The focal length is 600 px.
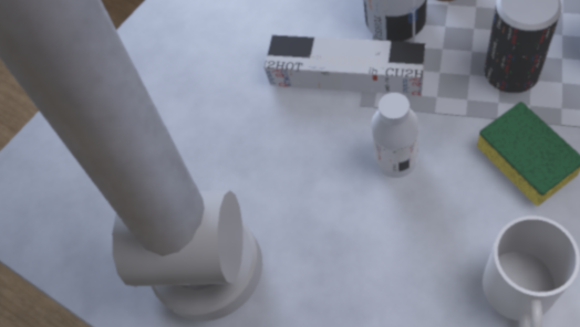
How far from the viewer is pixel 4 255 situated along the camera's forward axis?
702 mm

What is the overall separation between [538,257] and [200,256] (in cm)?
33.3

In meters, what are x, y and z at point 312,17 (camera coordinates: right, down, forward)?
(0.031, -0.193, 0.790)

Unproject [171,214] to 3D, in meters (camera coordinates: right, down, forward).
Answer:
(-0.093, 0.041, 0.489)

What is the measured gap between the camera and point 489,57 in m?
0.660

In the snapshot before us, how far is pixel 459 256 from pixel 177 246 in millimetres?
284

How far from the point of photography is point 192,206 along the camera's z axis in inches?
19.92

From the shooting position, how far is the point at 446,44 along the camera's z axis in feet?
2.398

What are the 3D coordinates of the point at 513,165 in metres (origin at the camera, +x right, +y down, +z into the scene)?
(0.233, 0.002, 0.604)

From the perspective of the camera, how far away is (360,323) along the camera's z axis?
0.594m

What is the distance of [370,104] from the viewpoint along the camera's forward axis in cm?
70.9

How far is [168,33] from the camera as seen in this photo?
0.818 metres

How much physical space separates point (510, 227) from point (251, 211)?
28.4 centimetres

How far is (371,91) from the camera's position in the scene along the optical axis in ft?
2.342

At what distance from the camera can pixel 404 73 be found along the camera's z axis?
67.6 centimetres
